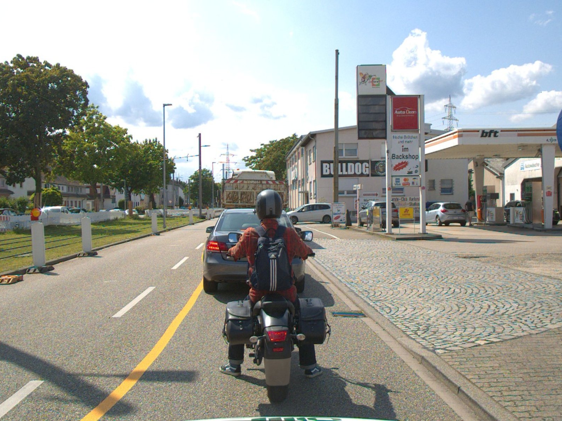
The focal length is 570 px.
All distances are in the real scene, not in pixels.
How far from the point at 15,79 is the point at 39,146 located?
4.80 meters

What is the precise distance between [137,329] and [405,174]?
20430 millimetres

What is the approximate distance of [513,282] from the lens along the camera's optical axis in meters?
10.5

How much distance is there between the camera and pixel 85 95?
41.0m

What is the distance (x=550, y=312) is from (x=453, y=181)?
55.0 m

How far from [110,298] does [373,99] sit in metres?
18.7

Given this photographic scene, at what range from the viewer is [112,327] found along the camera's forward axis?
7.17m

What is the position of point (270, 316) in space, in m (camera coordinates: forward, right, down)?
(4.46, -0.08, 0.79)

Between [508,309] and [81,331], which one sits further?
[508,309]

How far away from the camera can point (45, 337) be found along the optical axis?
262 inches

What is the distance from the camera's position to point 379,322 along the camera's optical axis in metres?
7.65

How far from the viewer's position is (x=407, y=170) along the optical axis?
25.9 m

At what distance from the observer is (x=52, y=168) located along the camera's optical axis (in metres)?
46.0

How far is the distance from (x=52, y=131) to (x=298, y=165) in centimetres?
3174

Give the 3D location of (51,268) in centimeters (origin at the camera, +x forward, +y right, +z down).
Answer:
(1427, -583, 141)

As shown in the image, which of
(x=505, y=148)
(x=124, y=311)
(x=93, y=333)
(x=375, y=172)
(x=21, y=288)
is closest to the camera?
(x=93, y=333)

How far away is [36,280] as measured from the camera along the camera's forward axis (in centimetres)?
1240

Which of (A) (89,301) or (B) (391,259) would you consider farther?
(B) (391,259)

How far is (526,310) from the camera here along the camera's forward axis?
7922 mm

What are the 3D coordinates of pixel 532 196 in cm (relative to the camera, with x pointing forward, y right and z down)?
(3046, 1333, -72)

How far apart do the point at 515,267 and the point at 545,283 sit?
9.31 ft

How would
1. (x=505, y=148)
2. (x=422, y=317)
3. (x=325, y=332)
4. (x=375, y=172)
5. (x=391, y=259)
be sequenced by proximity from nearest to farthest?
(x=325, y=332) < (x=422, y=317) < (x=391, y=259) < (x=505, y=148) < (x=375, y=172)

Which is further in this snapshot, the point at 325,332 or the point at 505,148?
the point at 505,148
